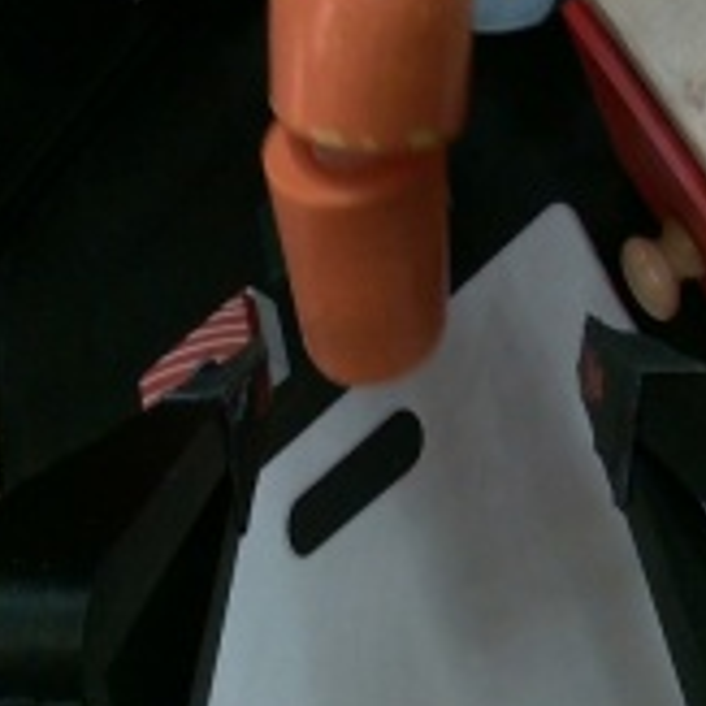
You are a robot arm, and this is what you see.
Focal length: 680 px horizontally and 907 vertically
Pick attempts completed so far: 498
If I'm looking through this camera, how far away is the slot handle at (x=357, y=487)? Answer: around 33.9 centimetres
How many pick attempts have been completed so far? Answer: 498 pick attempts
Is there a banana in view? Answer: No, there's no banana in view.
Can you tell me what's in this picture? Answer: An orange cylindrical object hangs between two black gripper fingers above a pale cutting board with a slot in it, with a red-sided object with a wooden knob at the right on a dark surface.
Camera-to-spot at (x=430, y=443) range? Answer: around 32.2 centimetres
